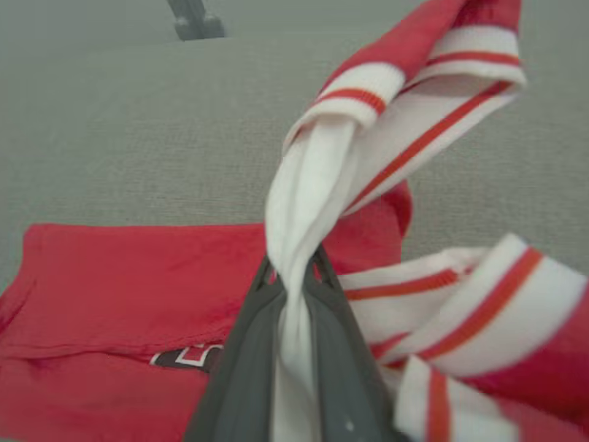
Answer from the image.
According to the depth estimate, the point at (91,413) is 0.171 m from the camera.
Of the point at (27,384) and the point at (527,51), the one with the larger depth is the point at (527,51).
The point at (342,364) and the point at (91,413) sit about 0.190 m from each other.
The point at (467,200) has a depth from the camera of 0.213 m.
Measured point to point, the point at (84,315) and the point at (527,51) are 0.431 m apart.
